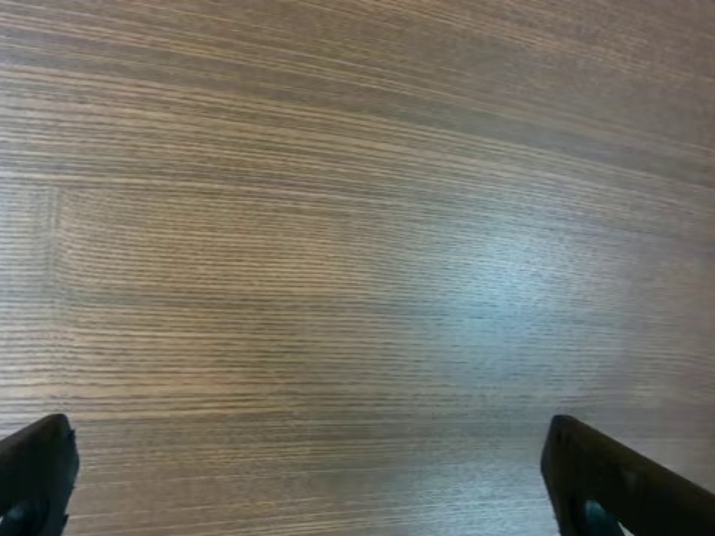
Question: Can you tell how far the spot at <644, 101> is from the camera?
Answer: approx. 31.5 cm

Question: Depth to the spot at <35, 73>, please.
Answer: approx. 18.9 cm

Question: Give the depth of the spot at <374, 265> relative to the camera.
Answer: approx. 25.4 cm

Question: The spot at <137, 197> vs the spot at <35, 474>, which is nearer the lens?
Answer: the spot at <35, 474>

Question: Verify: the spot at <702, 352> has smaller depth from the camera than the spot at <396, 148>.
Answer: no

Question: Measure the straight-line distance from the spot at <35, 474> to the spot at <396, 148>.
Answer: approx. 21.5 cm

